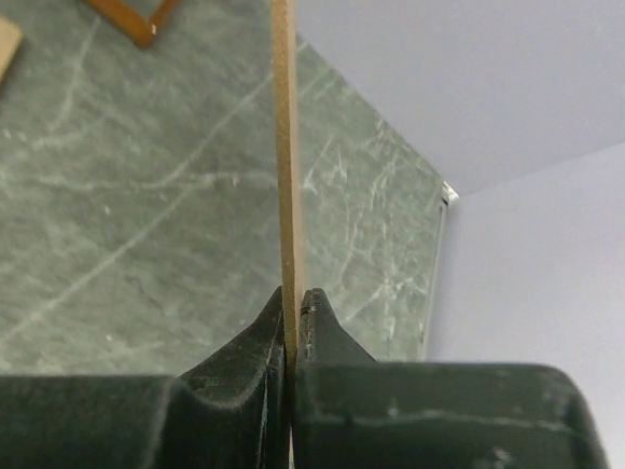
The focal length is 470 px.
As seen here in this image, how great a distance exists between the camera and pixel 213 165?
1.611ft

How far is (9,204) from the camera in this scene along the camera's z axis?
358 millimetres

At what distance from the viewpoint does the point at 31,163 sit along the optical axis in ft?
1.232

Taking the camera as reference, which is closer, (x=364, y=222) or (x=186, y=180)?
(x=186, y=180)

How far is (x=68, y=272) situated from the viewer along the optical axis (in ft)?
1.226

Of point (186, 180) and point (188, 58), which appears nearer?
point (186, 180)

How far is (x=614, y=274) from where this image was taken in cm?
55.2

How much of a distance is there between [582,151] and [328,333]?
70.5cm

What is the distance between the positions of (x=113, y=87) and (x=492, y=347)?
1.794 ft

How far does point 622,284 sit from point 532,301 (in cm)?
10.8

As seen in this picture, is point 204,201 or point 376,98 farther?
point 376,98

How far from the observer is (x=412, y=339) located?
64.1 centimetres

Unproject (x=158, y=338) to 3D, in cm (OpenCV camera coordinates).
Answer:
(-13.4, 9.0, 41.0)

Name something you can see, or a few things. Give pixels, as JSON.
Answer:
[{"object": "board", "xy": [286, 143]}]

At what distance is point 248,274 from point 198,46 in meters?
0.255

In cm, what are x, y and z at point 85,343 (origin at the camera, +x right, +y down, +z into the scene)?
(-17.9, 8.6, 36.9)

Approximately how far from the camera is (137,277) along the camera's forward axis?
0.409m

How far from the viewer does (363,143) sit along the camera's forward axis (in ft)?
2.198
